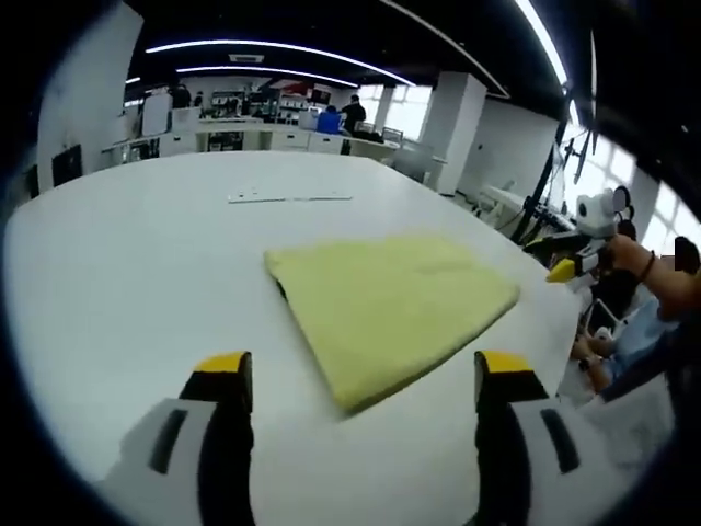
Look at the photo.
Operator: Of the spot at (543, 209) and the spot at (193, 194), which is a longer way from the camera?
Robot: The spot at (543, 209).
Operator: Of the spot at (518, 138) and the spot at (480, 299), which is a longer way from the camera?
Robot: The spot at (518, 138).
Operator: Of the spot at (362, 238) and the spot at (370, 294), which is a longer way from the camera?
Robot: The spot at (362, 238).
